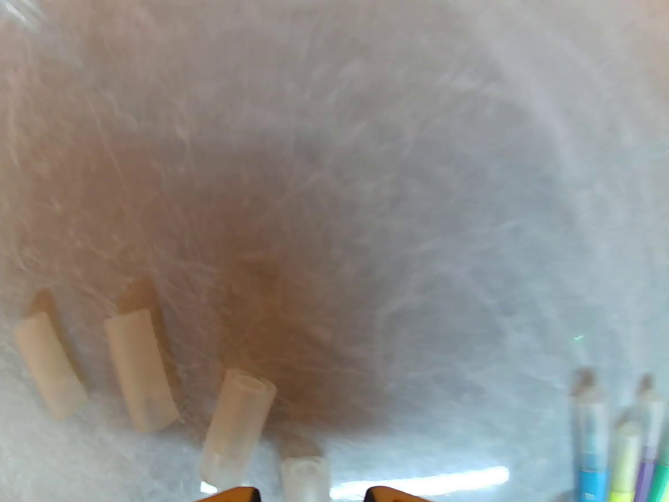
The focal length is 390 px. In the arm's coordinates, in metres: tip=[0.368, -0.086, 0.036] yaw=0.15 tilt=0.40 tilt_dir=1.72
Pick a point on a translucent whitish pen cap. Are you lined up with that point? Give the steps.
Translucent whitish pen cap: at (245, 398)
Where the gripper would land: (282, 441)
Error right in the image ≈ -0.012 m
Error up in the image ≈ 0.016 m
Image right, in the arm's axes = (cos(yaw), sin(yaw)) = (cos(0.15), sin(0.15)) = (0.989, 0.149)
Image up, in the arm's axes = (-sin(yaw), cos(yaw)) = (-0.149, 0.989)
Move = error right × image right + error up × image up = -0.012 × (0.989, 0.149) + 0.016 × (-0.149, 0.989) = (-0.014, 0.014) m
New position = tip + move = (0.368, -0.086) + (-0.014, 0.014) = (0.354, -0.072) m
Distance to move = √((-0.014)² + 0.014²) = 0.01980 m
Lined up (within 0.02 m)? 0.01980 < 0.02, so yes
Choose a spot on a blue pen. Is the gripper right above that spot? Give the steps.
Blue pen: at (589, 404)
Where the gripper would land: (282, 441)
Error right in the image ≈ 0.127 m
Error up in the image ≈ 0.003 m
Image right, in the arm's axes = (cos(yaw), sin(yaw)) = (cos(0.15), sin(0.15)) = (0.989, 0.149)
Image up, in the arm's axes = (-sin(yaw), cos(yaw)) = (-0.149, 0.989)
Move = error right × image right + error up × image up = 0.127 × (0.989, 0.149) + 0.003 × (-0.149, 0.989) = (0.125, 0.022) m
New position = tip + move = (0.368, -0.086) + (0.125, 0.022) = (0.493, -0.064) m
Distance to move = √(0.125² + 0.022²) = 0.127 m
Lined up (within 0.02 m)? 0.127 ≥ 0.02, so no
